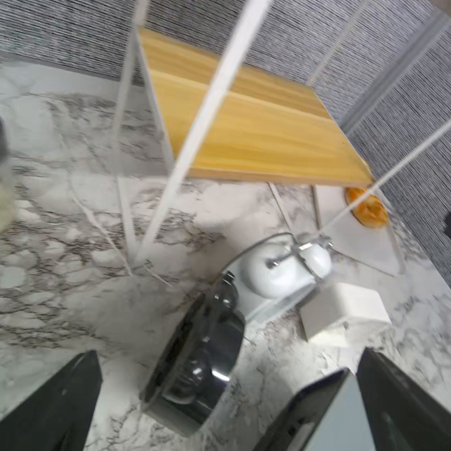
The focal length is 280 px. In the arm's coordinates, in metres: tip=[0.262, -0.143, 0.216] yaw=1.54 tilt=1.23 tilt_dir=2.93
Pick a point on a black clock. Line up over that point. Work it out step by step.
Black clock: at (196, 363)
Spot straight below the gripper: (115, 424)
Offset right in the image ≈ 0.026 m
Offset up in the image ≈ 0.024 m
Image right, in the arm's axes = (cos(yaw), sin(yaw)) = (cos(1.54), sin(1.54)) = (0.031, 1.000)
Image up, in the arm's axes = (-sin(yaw), cos(yaw)) = (-1.000, 0.031)
Move = offset right · image right + offset up · image up = 0.026 · (0.031, 1.000) + 0.024 · (-1.000, 0.031) = (-0.023, 0.027) m
Target = tip + move = (0.262, -0.143) + (-0.023, 0.027) = (0.239, -0.116) m
Distance to move = √((-0.023)² + 0.027²) = 0.035 m
Lined up before moving (within 0.02 m)? 0.035 ≥ 0.02, so no
